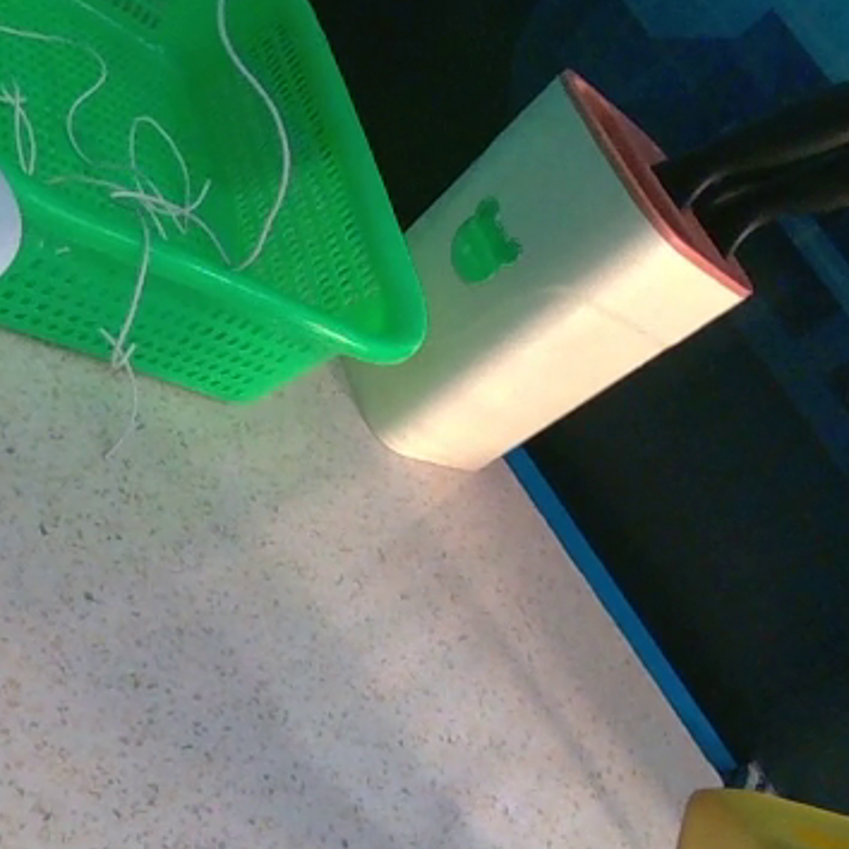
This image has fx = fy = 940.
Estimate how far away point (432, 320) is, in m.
0.535
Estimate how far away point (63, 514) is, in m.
0.373
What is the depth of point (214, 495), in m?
0.440
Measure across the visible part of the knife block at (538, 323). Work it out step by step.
Physical size ≈ 14.6 cm
Edges: (448, 193), (589, 396)
Size in pixels = sqrt((589 - 448)^2 + (396 - 193)^2) = 247 px
